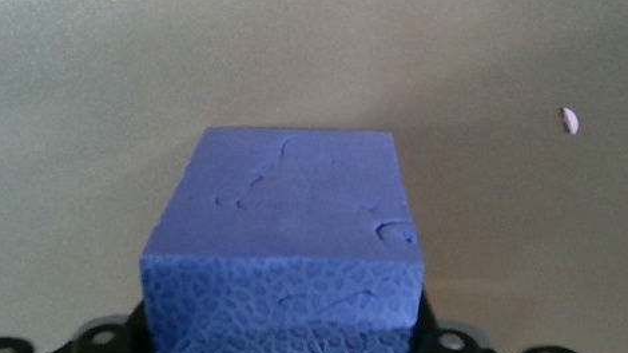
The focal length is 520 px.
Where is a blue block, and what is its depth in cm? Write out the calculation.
Pixel: (282, 260)
Endpoints: (142, 276), (422, 276)
Span in pixels = 422 - 142 = 280 px
Actual span ≈ 5.9 cm
Distance from the camera = focal length × actual span / span in pixels = 520 × 5.9 / 280 = 11.0 cm
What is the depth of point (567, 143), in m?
0.164
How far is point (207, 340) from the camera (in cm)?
11.4
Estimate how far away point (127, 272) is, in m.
0.187
